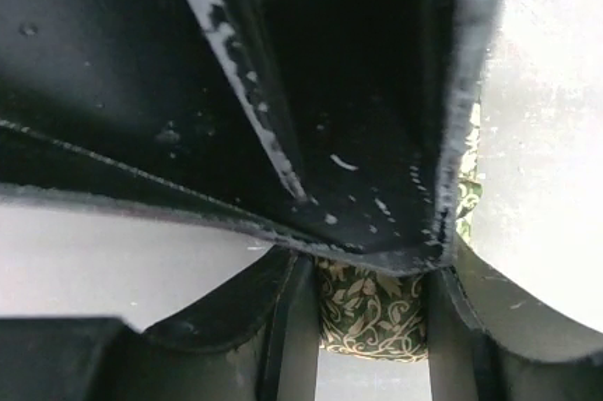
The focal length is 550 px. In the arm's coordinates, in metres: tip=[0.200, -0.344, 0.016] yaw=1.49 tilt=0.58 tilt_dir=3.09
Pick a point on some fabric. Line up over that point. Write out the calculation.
Fabric: pixel (372, 315)
Spot straight below the gripper: (373, 226)
Gap right in the image ≈ 0.000 m
Gap up in the image ≈ -0.016 m
Image right, in the arm's axes = (cos(yaw), sin(yaw)) = (cos(1.49), sin(1.49)) = (0.081, 0.997)
Image up, in the arm's axes = (-sin(yaw), cos(yaw)) = (-0.997, 0.081)
Move = gap right × image right + gap up × image up = 0.000 × (0.081, 0.997) + (-0.016) × (-0.997, 0.081) = (0.016, -0.001) m
New position = tip + move = (0.200, -0.344) + (0.016, -0.001) = (0.216, -0.345) m
Distance to move = √(0.016² + (-0.001)²) = 0.016 m
Already lined up (within 0.02 m)? 0.016 < 0.02, so yes
